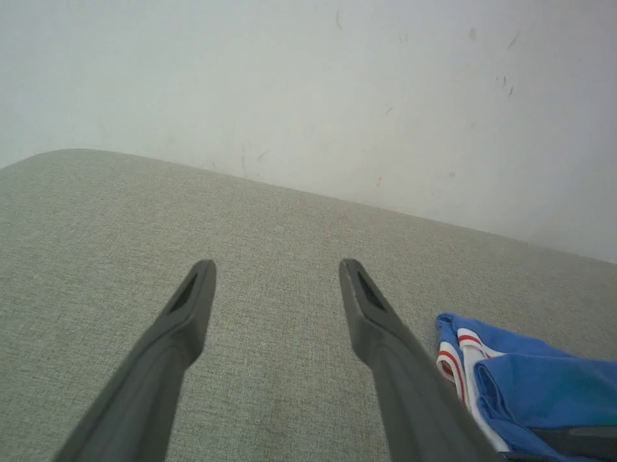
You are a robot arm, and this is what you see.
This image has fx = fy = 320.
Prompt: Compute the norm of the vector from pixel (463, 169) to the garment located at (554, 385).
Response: Roughly 17.8 in

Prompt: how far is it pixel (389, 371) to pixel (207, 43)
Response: Roughly 22.6 in

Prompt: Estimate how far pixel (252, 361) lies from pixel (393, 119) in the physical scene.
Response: Roughly 18.8 in

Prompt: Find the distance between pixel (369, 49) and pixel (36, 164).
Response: Roughly 20.1 in

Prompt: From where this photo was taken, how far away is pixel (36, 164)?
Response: Roughly 15.8 in

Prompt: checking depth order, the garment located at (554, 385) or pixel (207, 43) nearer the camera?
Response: The garment located at (554, 385)

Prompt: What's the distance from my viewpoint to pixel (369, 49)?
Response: Roughly 19.5 in

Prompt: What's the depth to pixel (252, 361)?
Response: Roughly 8.5 in

